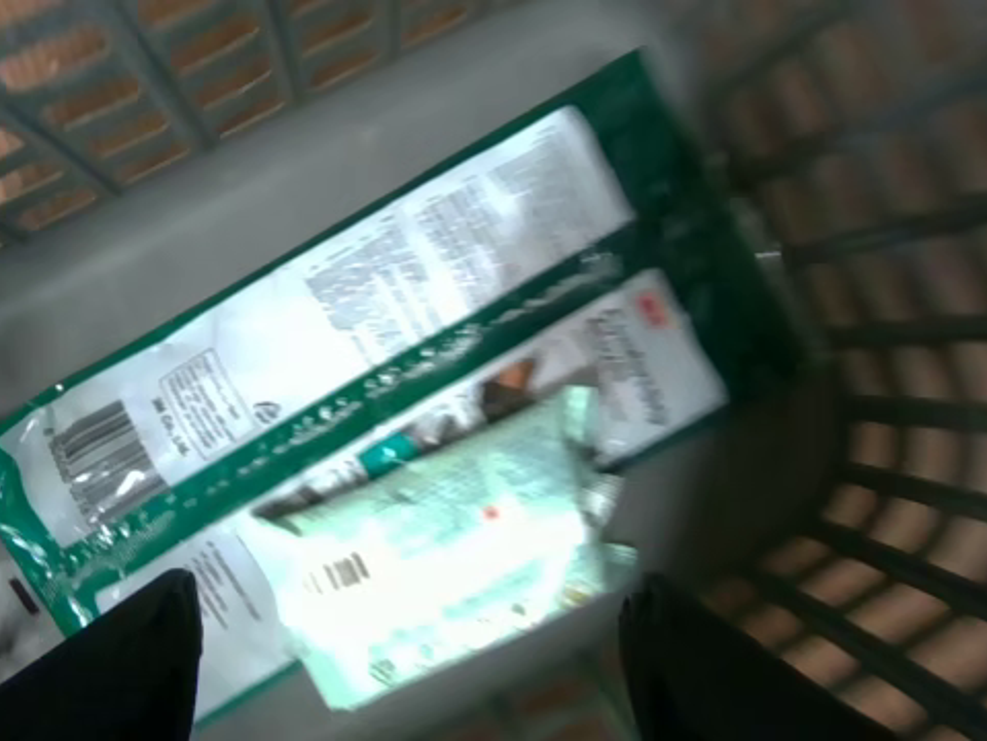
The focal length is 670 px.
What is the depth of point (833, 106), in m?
0.20
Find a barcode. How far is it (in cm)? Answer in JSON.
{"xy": [105, 470], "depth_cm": 24.0}
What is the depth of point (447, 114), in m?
0.25
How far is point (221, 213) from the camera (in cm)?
24.5
